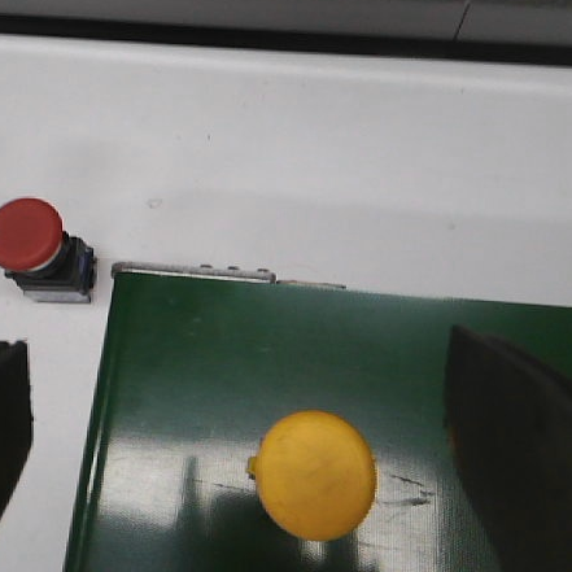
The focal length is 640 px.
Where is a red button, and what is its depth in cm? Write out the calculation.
Pixel: (22, 235)
Endpoints: (23, 199), (23, 270)
Apparent size = 270 − 199 = 71 px
Physical size ≈ 3.6 cm
Distance = focal length × physical size / apparent size = 640 × 3.6 / 71 = 32.5 cm
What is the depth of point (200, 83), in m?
0.429
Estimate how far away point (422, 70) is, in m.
0.424
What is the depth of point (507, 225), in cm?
37.8
